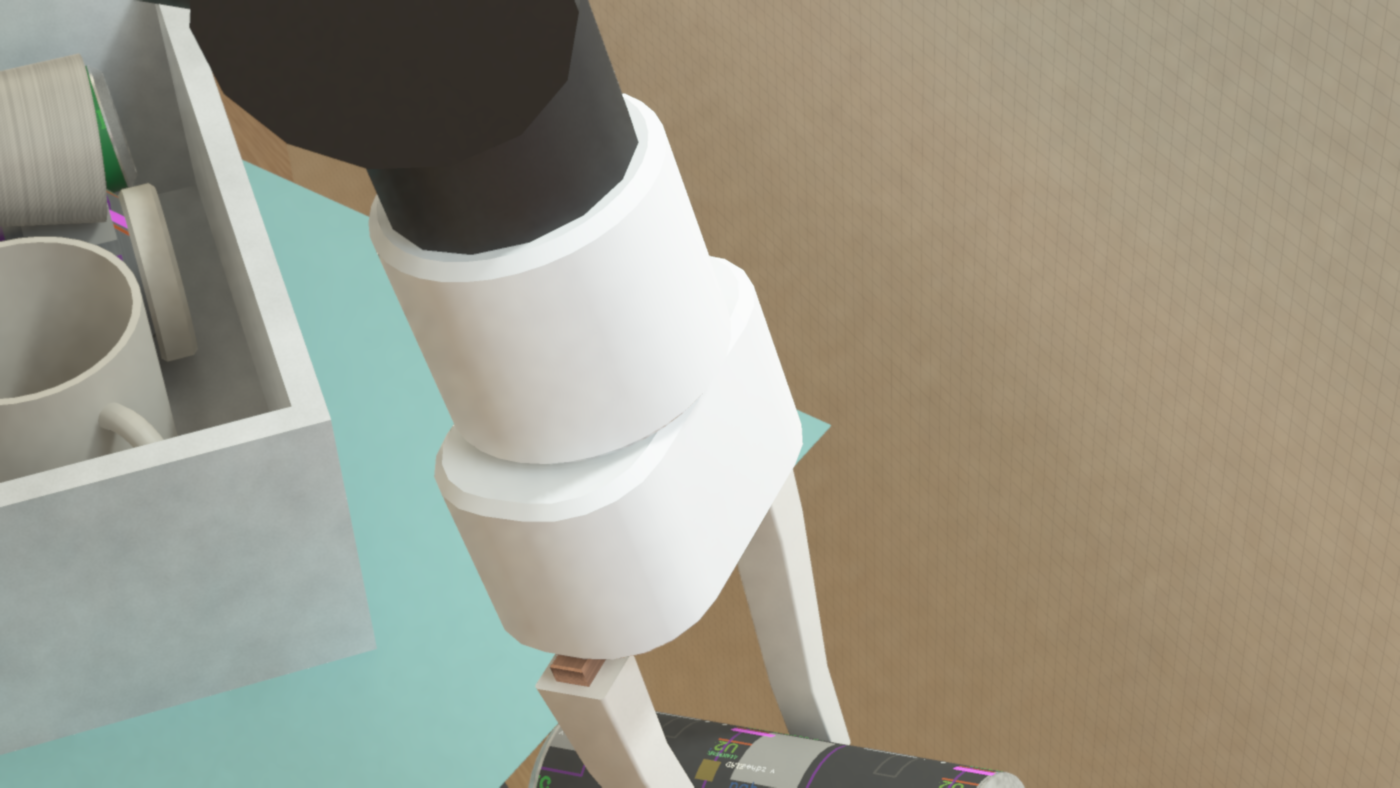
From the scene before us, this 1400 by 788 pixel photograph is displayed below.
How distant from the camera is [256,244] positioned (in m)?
1.006

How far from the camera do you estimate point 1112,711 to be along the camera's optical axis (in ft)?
4.283

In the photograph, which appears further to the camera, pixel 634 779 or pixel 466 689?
pixel 466 689

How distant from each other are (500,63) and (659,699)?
1.413 metres

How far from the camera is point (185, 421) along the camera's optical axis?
1110mm

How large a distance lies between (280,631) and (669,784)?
0.357 meters

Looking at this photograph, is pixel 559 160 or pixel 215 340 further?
pixel 215 340

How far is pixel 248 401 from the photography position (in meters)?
1.116

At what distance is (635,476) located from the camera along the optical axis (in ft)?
1.999

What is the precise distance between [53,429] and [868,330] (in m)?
0.510

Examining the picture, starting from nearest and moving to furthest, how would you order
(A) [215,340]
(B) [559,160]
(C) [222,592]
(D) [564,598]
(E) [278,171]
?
(B) [559,160] → (D) [564,598] → (C) [222,592] → (A) [215,340] → (E) [278,171]

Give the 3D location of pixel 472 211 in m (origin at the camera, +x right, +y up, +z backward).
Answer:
(-0.048, 0.038, -0.576)

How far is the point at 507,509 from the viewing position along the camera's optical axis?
0.613 meters

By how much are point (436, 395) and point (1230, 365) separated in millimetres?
318

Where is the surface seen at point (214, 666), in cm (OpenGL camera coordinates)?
(-17.6, -9.9, -100.0)

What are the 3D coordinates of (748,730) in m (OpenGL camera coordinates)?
(0.013, -0.091, -0.746)

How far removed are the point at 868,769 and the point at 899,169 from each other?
590 millimetres

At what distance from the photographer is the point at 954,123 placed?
120.4 centimetres

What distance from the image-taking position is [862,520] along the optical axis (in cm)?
147.6

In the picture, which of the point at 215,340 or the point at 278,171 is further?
the point at 278,171

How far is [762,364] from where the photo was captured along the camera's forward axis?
0.650m

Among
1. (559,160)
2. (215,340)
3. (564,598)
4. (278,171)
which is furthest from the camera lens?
(278,171)

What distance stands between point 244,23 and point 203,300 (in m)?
0.642
